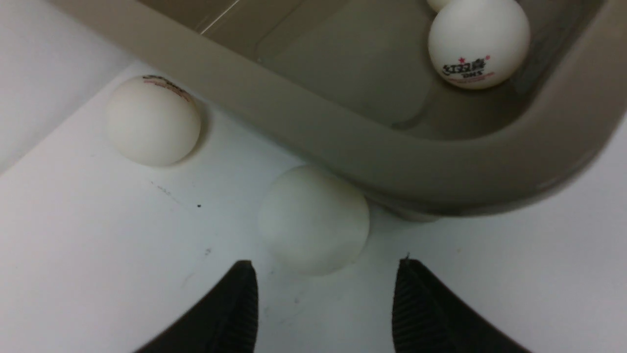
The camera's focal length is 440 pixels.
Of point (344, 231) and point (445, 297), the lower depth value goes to point (445, 297).
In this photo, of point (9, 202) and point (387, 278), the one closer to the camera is point (387, 278).
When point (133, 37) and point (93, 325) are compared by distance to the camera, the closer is point (133, 37).
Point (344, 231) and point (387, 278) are 3 cm apart.
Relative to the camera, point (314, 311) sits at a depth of 18 cm.
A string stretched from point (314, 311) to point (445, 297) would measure 9 cm.
